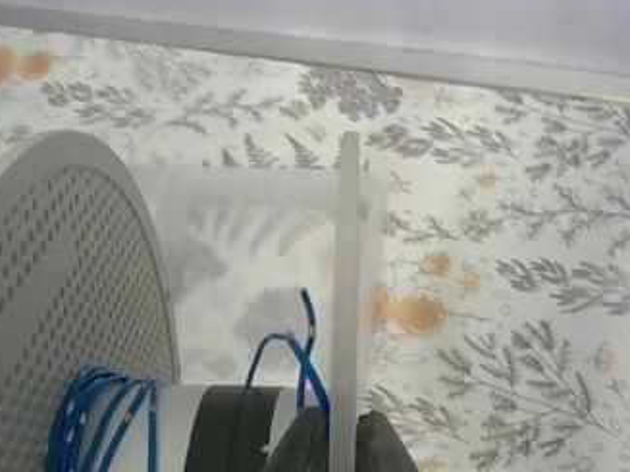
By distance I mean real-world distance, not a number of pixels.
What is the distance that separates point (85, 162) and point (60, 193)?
0.049 feet

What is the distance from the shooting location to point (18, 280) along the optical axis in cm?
15.3

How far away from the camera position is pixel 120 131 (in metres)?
0.67

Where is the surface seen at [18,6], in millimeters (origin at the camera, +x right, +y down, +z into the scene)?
(-252, -193, 743)

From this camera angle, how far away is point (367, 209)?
23.37 inches

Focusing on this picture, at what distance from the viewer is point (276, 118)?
2.108 feet

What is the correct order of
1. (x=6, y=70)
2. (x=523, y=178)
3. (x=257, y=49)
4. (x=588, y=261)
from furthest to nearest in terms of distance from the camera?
(x=6, y=70), (x=257, y=49), (x=523, y=178), (x=588, y=261)

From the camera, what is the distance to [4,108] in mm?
701

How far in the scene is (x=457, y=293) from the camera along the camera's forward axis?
554mm

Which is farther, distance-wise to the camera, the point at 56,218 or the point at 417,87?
the point at 417,87

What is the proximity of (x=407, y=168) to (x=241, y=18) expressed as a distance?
0.18 metres

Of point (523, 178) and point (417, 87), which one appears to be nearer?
point (523, 178)

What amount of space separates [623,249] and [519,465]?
0.16 m

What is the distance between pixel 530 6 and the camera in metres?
0.57

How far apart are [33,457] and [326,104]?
504 millimetres

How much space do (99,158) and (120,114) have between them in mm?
501

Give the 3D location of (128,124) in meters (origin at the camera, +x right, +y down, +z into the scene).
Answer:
(-0.145, -0.085, 0.669)

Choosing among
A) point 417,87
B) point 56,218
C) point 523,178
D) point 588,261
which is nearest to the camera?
point 56,218

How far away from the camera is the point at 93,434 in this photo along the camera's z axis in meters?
0.17

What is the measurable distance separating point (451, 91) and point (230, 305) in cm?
22.4

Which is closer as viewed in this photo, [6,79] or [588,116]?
[588,116]

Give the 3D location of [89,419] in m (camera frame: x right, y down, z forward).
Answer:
(-0.047, 0.038, 0.173)

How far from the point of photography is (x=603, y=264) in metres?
0.54
